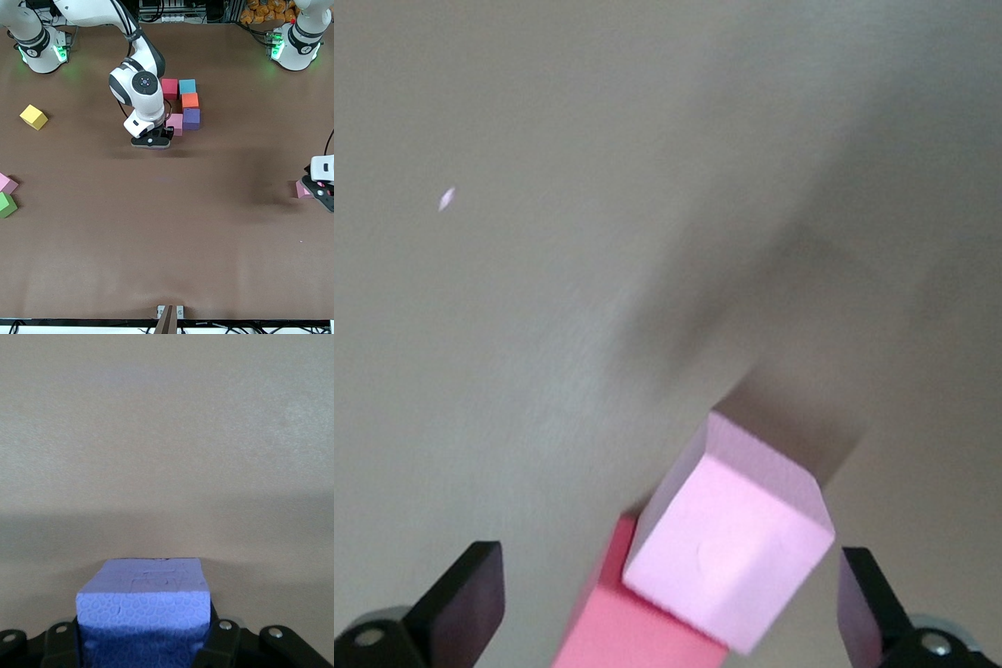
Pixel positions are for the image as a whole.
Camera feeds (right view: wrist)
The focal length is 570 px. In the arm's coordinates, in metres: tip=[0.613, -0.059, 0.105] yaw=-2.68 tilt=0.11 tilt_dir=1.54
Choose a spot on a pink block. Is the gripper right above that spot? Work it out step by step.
Pink block: pixel (733, 531)
Spot straight below the gripper: (687, 499)
Error right in the image ≈ 0.017 m
Error up in the image ≈ -0.013 m
Image right, in the arm's axes = (cos(yaw), sin(yaw)) = (cos(-2.68), sin(-2.68)) = (-0.895, -0.445)
Image up, in the arm's axes = (-sin(yaw), cos(yaw)) = (0.445, -0.895)
Move = error right * image right + error up * image up = 0.017 * (-0.895, -0.445) + (-0.013) * (0.445, -0.895) = (-0.021, 0.004) m
Goal = tip + move = (0.613, -0.059) + (-0.021, 0.004) = (0.592, -0.055) m
Length of the move = sqrt((-0.021)^2 + 0.004^2) = 0.021 m
Lined up (within 0.02 m)? 0.021 >= 0.02, so no
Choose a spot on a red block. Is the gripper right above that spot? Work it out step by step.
Red block: pixel (637, 650)
Spot straight below the gripper: (687, 499)
Error right in the image ≈ -0.023 m
Error up in the image ≈ -0.066 m
Image right, in the arm's axes = (cos(yaw), sin(yaw)) = (cos(-2.68), sin(-2.68)) = (-0.895, -0.445)
Image up, in the arm's axes = (-sin(yaw), cos(yaw)) = (0.445, -0.895)
Move = error right * image right + error up * image up = -0.023 * (-0.895, -0.445) + (-0.066) * (0.445, -0.895) = (-0.009, 0.069) m
Goal = tip + move = (0.613, -0.059) + (-0.009, 0.069) = (0.604, 0.010) m
Length of the move = sqrt((-0.009)^2 + 0.069^2) = 0.070 m
Lined up (within 0.02 m)? 0.070 >= 0.02, so no
